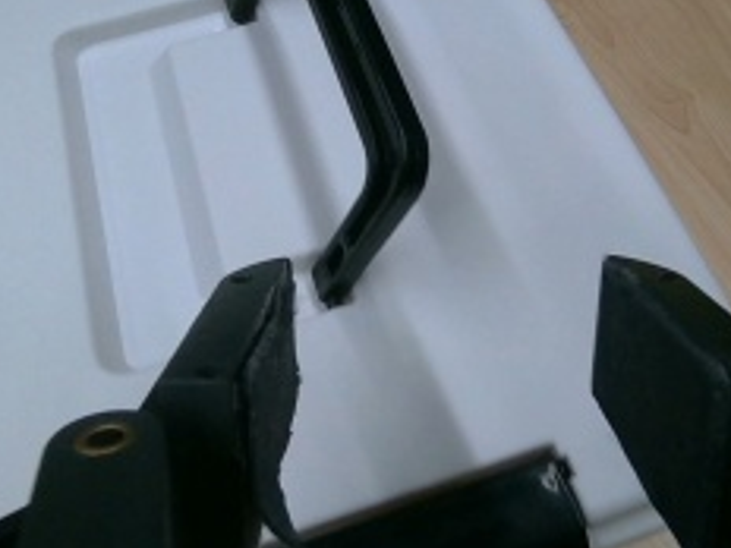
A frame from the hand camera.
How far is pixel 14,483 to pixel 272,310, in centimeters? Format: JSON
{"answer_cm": 8.9}
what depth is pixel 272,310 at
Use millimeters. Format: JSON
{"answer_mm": 89}
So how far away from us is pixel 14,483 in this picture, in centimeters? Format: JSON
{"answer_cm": 14.3}
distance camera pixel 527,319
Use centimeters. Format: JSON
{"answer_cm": 15.6}
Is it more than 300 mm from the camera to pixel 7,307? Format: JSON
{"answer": false}
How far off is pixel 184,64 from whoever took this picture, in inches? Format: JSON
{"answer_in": 7.8}
